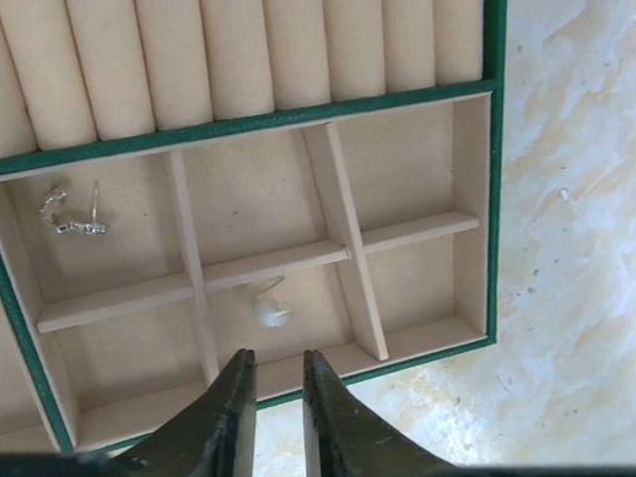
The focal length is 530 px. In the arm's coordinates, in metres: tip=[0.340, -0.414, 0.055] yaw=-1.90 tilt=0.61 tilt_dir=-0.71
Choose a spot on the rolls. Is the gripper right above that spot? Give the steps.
Rolls: pixel (205, 60)
Where the gripper would land: (254, 324)
Gap right in the picture ~ -0.015 m
Gap up in the picture ~ 0.079 m
Picture right, in the arm's axes = (cos(yaw), sin(yaw)) = (cos(-1.90), sin(-1.90)) = (-0.323, -0.946)
Picture up, in the arm's axes = (-sin(yaw), cos(yaw)) = (0.946, -0.323)
Move = gap right * picture right + gap up * picture up = -0.015 * (-0.323, -0.946) + 0.079 * (0.946, -0.323) = (0.080, -0.011) m
New position = tip + move = (0.340, -0.414) + (0.080, -0.011) = (0.420, -0.425) m
Length of the move = sqrt(0.080**2 + (-0.011)**2) = 0.081 m
Lined up (within 0.02 m)? 0.081 >= 0.02, so no
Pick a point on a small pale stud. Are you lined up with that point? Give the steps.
Small pale stud: pixel (273, 308)
Where the gripper would land: (254, 324)
Gap right in the picture ~ 0.007 m
Gap up in the picture ~ 0.005 m
Picture right, in the arm's axes = (cos(yaw), sin(yaw)) = (cos(-1.90), sin(-1.90)) = (-0.323, -0.946)
Picture up, in the arm's axes = (-sin(yaw), cos(yaw)) = (0.946, -0.323)
Move = gap right * picture right + gap up * picture up = 0.007 * (-0.323, -0.946) + 0.005 * (0.946, -0.323) = (0.002, -0.008) m
New position = tip + move = (0.340, -0.414) + (0.002, -0.008) = (0.342, -0.422) m
Length of the move = sqrt(0.002**2 + (-0.008)**2) = 0.008 m
Lined up (within 0.02 m)? 0.008 < 0.02, so yes
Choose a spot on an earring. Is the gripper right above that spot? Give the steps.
Earring: pixel (93, 229)
Where the gripper would land: (254, 324)
Gap right in the picture ~ -0.048 m
Gap up in the picture ~ 0.034 m
Picture right, in the arm's axes = (cos(yaw), sin(yaw)) = (cos(-1.90), sin(-1.90)) = (-0.323, -0.946)
Picture up, in the arm's axes = (-sin(yaw), cos(yaw)) = (0.946, -0.323)
Move = gap right * picture right + gap up * picture up = -0.048 * (-0.323, -0.946) + 0.034 * (0.946, -0.323) = (0.048, 0.034) m
New position = tip + move = (0.340, -0.414) + (0.048, 0.034) = (0.388, -0.380) m
Length of the move = sqrt(0.048**2 + 0.034**2) = 0.059 m
Lined up (within 0.02 m)? 0.059 >= 0.02, so no
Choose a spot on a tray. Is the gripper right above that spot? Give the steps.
Tray: pixel (491, 222)
Where the gripper would land: (254, 324)
Gap right in the picture ~ 0.075 m
Gap up in the picture ~ 0.034 m
Picture right, in the arm's axes = (cos(yaw), sin(yaw)) = (cos(-1.90), sin(-1.90)) = (-0.323, -0.946)
Picture up, in the arm's axes = (-sin(yaw), cos(yaw)) = (0.946, -0.323)
Move = gap right * picture right + gap up * picture up = 0.075 * (-0.323, -0.946) + 0.034 * (0.946, -0.323) = (0.008, -0.082) m
New position = tip + move = (0.340, -0.414) + (0.008, -0.082) = (0.348, -0.496) m
Length of the move = sqrt(0.008**2 + (-0.082)**2) = 0.082 m
Lined up (within 0.02 m)? 0.082 >= 0.02, so no
